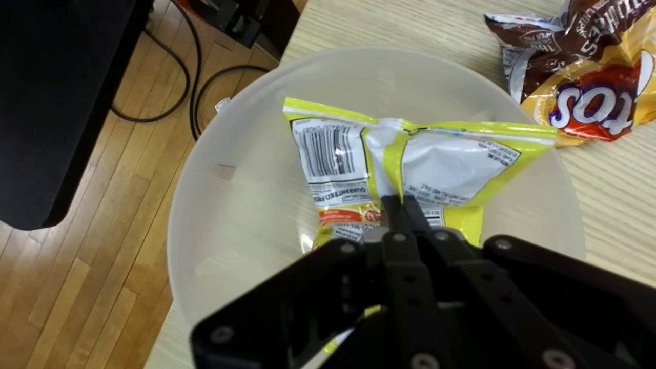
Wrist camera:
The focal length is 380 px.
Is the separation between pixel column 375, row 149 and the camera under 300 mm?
yes
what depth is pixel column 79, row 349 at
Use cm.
120.7 cm
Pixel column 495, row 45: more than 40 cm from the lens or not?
no
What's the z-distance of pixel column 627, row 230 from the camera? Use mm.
246 mm
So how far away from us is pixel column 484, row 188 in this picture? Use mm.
168 mm
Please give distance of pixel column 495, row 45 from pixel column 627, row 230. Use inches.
5.9 in
